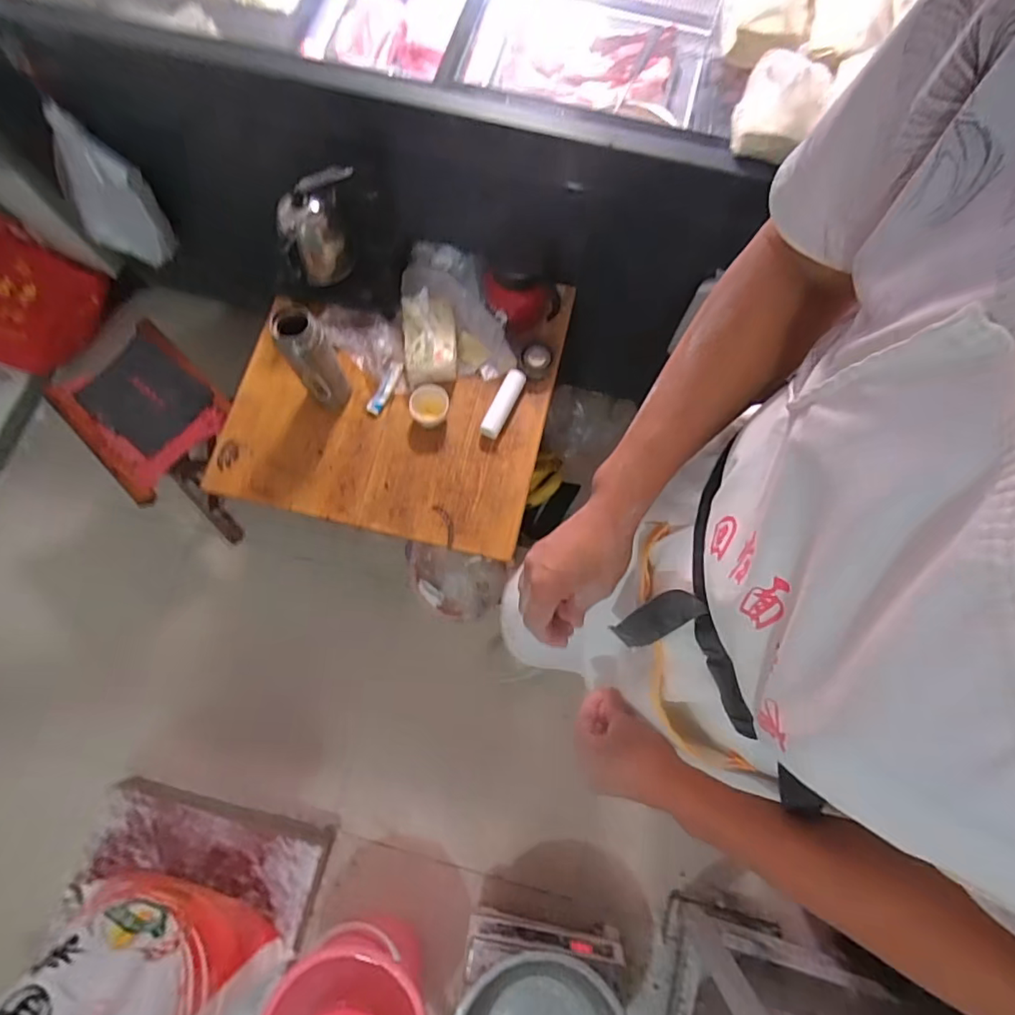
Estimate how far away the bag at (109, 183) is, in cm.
111.8
